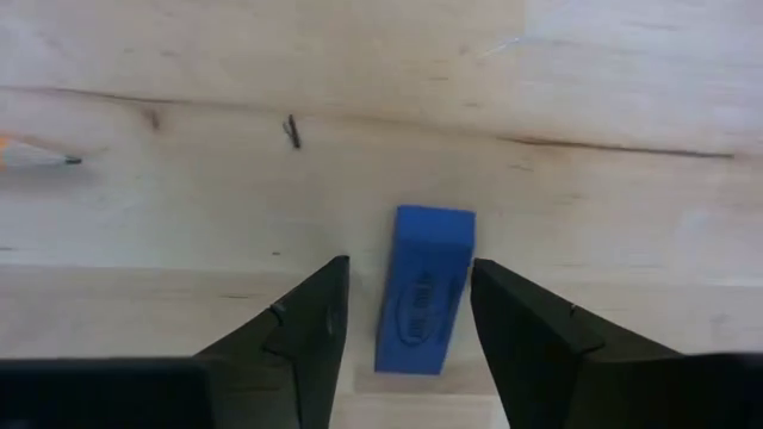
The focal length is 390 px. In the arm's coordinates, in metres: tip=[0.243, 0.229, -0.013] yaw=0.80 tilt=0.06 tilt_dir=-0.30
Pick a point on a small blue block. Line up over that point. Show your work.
Small blue block: at (425, 290)
Where the gripper would land: (416, 277)
Gap right in the picture ≈ 0.002 m
Gap up in the picture ≈ -0.002 m
Picture right, in the arm's axes = (cos(yaw), sin(yaw)) = (cos(0.80), sin(0.80)) = (0.697, 0.717)
Picture up, in the arm's axes = (-sin(yaw), cos(yaw)) = (-0.717, 0.697)
Move = gap right × picture right + gap up × picture up = 0.002 × (0.697, 0.717) + (-0.002) × (-0.717, 0.697) = (0.003, 0.000) m
Target = tip + move = (0.243, 0.229) + (0.003, 0.000) = (0.246, 0.229) m
Length of the move = √(0.003² + 0.000²) = 0.003 m
Lined up before the move (within 0.02 m)? 0.003 < 0.02, so yes
